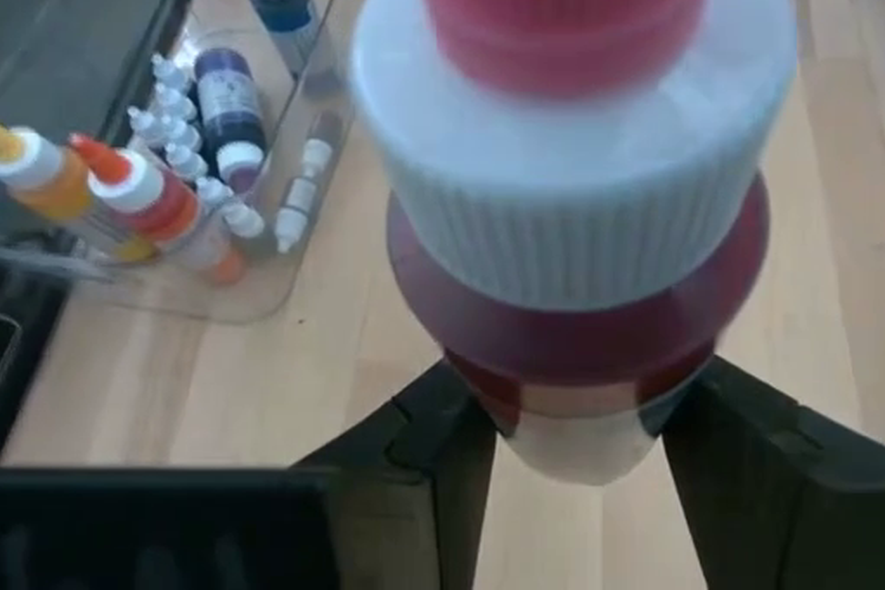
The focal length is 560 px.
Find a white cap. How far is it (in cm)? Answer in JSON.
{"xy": [132, 194], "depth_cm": 26.0}
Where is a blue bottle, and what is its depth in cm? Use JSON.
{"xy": [283, 2], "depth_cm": 32.9}
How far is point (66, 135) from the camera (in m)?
0.393
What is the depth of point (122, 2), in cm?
44.7
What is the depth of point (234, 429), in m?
0.308
